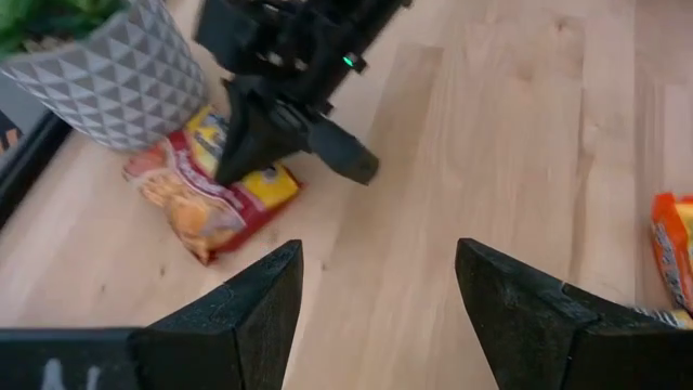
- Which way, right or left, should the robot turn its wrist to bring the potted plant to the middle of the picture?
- left
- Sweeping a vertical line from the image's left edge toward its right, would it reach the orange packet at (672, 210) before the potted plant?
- no
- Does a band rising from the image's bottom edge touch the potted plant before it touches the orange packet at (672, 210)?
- no
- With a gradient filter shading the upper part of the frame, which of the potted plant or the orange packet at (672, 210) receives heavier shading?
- the potted plant
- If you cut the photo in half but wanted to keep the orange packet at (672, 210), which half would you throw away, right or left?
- left
